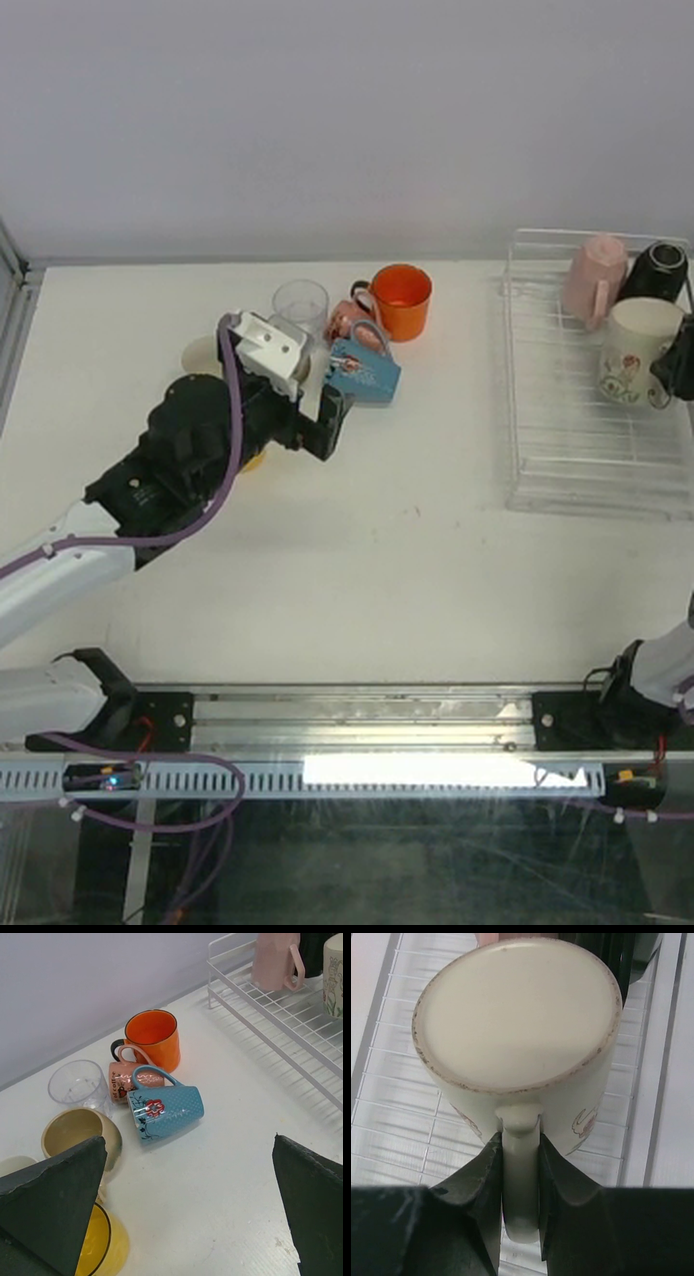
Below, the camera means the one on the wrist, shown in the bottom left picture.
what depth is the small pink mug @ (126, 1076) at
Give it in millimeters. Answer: Approximately 449 mm.
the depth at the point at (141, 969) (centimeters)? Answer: Approximately 58.5 cm.
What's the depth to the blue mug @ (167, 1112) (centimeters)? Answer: Approximately 39.6 cm.
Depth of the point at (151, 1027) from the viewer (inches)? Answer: Approximately 20.3 in.
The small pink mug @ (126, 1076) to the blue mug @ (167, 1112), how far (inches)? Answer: Approximately 4.0 in.
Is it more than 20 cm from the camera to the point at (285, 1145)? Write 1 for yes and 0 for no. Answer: 0
